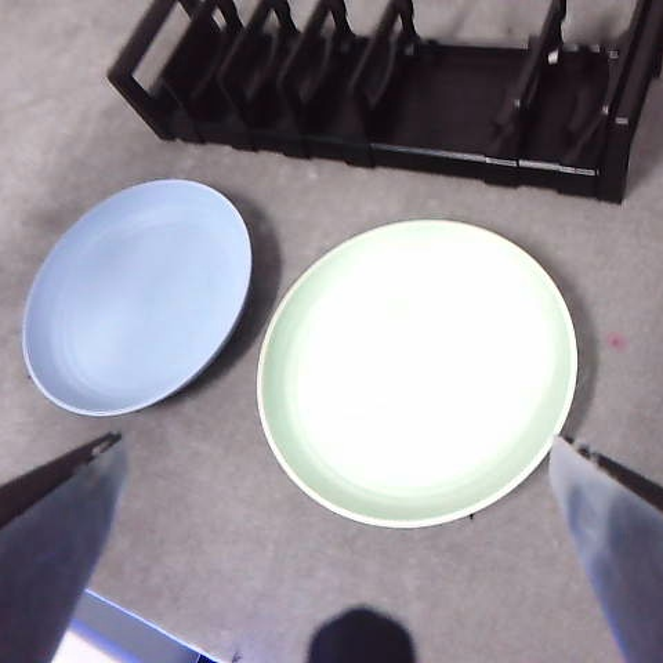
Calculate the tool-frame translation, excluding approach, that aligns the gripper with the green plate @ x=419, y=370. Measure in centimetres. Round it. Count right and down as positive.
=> 4, 10
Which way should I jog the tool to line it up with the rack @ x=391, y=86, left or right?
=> right
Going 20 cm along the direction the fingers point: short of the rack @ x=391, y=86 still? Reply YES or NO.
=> YES.
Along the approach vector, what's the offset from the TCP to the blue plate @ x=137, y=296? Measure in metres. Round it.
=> 0.36
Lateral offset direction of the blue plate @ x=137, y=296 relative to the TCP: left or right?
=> left
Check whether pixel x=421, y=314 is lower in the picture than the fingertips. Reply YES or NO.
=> NO.
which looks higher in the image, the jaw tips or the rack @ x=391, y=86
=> The rack @ x=391, y=86.
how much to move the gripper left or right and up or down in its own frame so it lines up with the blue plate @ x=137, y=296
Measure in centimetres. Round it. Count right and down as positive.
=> -17, 8
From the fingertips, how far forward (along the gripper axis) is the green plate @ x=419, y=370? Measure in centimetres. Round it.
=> 25
